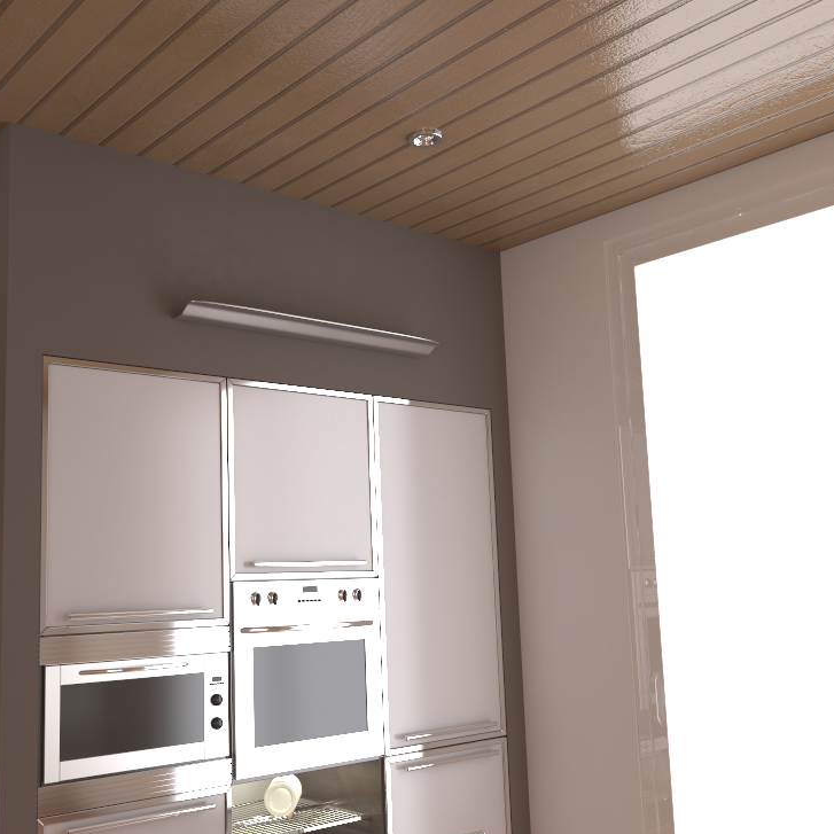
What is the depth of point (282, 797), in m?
3.422
